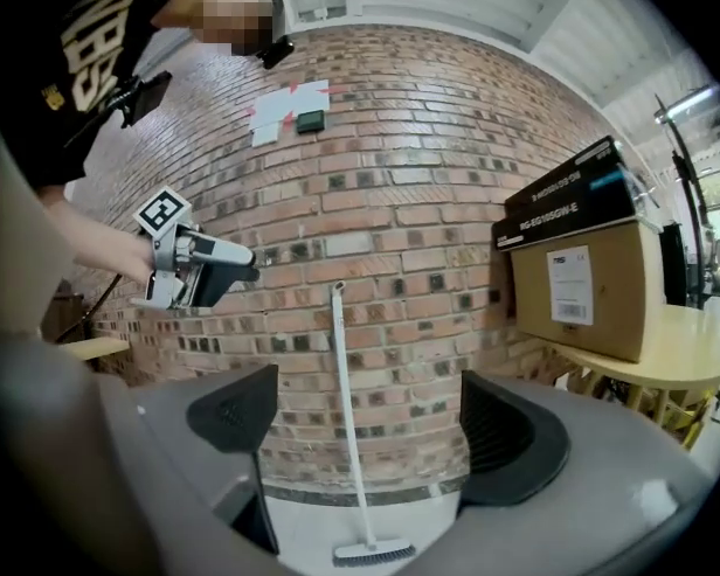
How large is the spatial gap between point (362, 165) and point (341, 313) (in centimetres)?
40.2

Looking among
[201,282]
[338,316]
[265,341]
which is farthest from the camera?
[265,341]

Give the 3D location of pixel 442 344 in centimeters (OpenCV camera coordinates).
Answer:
(21.6, 14.8, 42.7)

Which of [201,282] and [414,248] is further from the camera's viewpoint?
[414,248]

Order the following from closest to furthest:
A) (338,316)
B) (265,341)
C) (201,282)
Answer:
(201,282) < (338,316) < (265,341)

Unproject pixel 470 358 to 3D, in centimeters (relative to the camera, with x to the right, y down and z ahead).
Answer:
(30.5, 19.6, 42.3)

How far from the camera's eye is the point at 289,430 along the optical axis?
0.448m

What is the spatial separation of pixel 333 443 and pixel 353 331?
37.8 cm

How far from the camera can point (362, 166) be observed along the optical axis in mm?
427

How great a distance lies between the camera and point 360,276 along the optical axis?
433 millimetres

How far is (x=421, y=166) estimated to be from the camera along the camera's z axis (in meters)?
0.421

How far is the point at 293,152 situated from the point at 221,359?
0.670m

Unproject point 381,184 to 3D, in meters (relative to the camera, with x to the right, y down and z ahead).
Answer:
(0.056, -0.276, 0.425)

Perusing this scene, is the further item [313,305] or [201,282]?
[313,305]

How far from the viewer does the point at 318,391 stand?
1.450 feet

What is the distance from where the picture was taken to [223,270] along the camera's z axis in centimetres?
23.2

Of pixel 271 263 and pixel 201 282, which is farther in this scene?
pixel 271 263

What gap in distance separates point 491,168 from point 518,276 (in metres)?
0.351

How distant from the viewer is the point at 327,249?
0.435 metres

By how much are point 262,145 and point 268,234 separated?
0.317 m

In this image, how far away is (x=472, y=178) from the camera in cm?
41.5

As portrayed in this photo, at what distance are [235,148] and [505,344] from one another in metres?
1.071

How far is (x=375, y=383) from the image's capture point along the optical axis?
17.14 inches
